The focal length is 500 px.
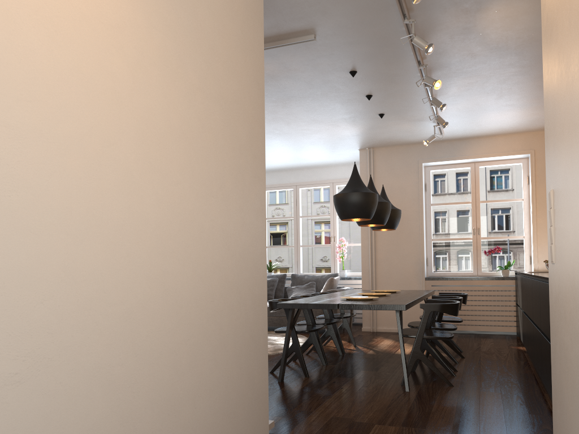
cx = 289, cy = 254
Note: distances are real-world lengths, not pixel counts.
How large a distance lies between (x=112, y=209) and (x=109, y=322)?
0.35m

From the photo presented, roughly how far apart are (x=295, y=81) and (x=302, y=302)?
2.15 meters

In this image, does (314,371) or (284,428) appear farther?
(314,371)

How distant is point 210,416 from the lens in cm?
209

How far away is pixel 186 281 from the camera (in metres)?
1.95

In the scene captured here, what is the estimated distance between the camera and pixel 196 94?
2.05 meters

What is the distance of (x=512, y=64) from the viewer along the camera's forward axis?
14.8ft

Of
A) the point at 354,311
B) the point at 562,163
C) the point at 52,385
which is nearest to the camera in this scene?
the point at 52,385

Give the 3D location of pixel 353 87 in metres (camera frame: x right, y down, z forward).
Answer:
(0.65, -1.68, 5.05)

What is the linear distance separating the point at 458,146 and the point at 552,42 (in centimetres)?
551

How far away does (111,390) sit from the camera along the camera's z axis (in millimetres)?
1539

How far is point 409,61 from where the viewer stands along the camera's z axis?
4.42m

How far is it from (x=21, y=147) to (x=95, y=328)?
547 mm

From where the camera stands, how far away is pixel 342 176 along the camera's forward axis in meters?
8.77

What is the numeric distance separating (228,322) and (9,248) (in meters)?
1.16

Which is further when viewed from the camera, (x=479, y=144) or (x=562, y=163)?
(x=479, y=144)

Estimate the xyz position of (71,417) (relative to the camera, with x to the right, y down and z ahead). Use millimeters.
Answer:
(-606, 454, 1390)

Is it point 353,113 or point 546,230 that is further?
point 546,230

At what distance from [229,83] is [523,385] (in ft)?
10.9

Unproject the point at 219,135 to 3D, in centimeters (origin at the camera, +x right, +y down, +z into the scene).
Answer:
(-31, -53, 222)

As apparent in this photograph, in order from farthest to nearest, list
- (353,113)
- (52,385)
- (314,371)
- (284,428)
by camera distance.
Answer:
(353,113)
(314,371)
(284,428)
(52,385)

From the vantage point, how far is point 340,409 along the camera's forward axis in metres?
3.42

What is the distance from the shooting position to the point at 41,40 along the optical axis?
1.32 meters
